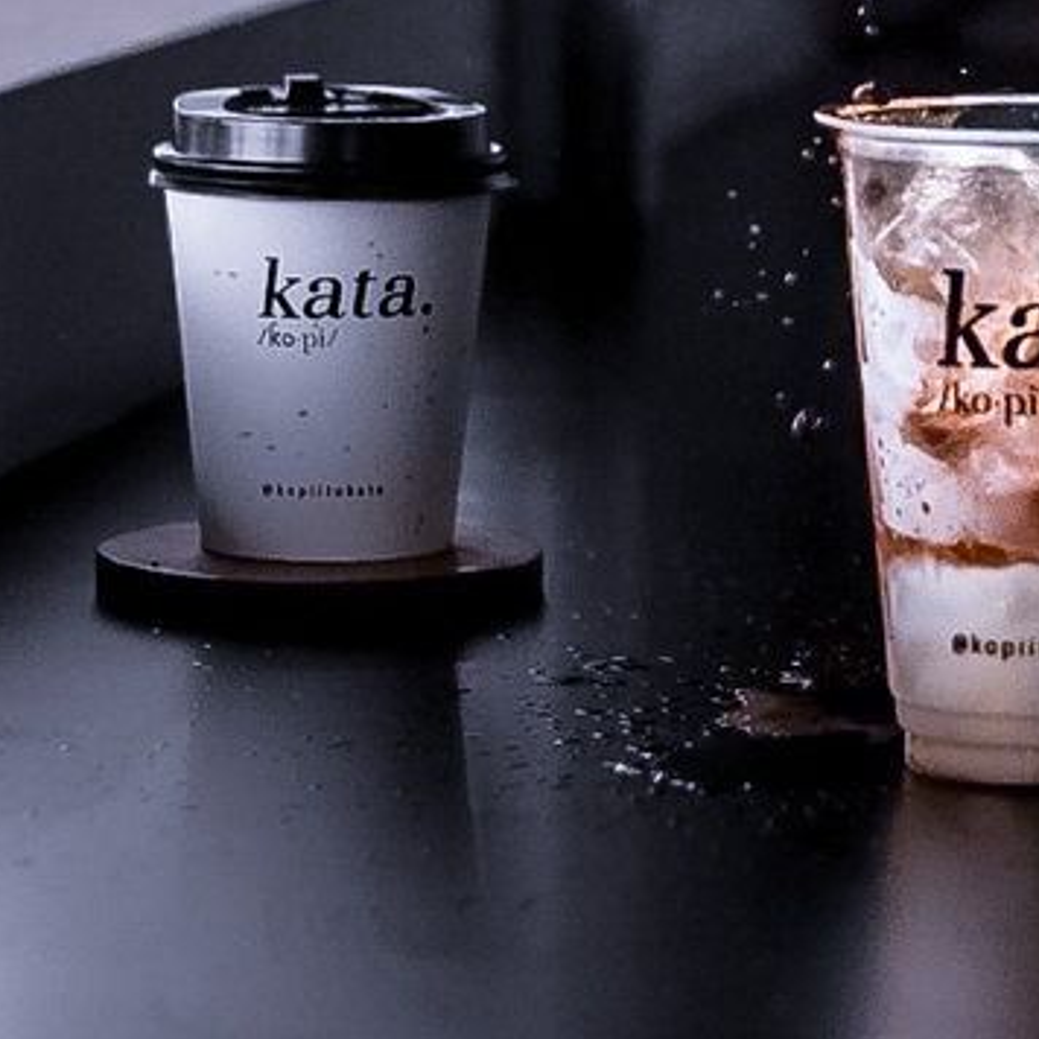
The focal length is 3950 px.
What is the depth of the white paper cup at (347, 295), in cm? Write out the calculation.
Opposite edges: (314, 75), (314, 574)
True size ≈ 13.7 cm
Size in the image = 574 - 75 = 499 px
Depth = focal length × true size / size in the image = 3950 × 13.7 / 499 = 108.4 cm
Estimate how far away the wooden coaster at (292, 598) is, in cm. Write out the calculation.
Opposite edges: (93, 576), (545, 598)
True size ≈ 12.5 cm
Size in the image = √((545 - 93)² + (598 - 576)²) = 453 px
Depth = focal length × true size / size in the image = 3950 × 12.5 / 453 = 109.0 cm
